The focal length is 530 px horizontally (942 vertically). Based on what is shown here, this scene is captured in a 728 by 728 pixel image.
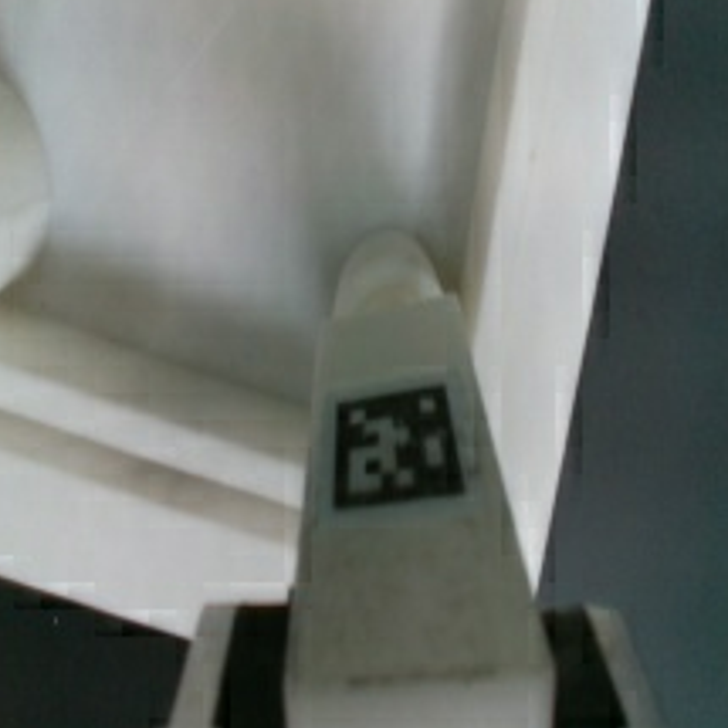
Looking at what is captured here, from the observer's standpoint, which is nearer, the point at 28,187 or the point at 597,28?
the point at 597,28

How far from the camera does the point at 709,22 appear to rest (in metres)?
0.149

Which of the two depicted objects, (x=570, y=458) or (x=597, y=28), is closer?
(x=597, y=28)

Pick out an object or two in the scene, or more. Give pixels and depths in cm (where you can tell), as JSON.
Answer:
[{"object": "panel", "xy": [191, 225], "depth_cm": 15.4}, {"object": "leg", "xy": [404, 462]}]

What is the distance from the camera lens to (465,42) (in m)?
0.147

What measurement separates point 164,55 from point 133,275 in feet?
0.119

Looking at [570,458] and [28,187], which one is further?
[570,458]

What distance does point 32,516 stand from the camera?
13.9 centimetres

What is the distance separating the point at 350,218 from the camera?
15.4cm

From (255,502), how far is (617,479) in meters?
0.113

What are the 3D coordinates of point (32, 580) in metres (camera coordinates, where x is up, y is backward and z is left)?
(-0.032, -0.143, 0.087)

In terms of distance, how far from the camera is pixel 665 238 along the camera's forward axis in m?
0.158

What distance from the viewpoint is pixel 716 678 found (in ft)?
0.598

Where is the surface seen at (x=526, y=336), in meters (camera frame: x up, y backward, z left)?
(0.004, -0.133, -0.040)

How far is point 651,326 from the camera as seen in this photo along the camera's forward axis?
0.162 metres

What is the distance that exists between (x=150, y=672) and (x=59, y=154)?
0.316 feet

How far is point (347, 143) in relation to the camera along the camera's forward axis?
0.151m

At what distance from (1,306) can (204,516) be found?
71 mm
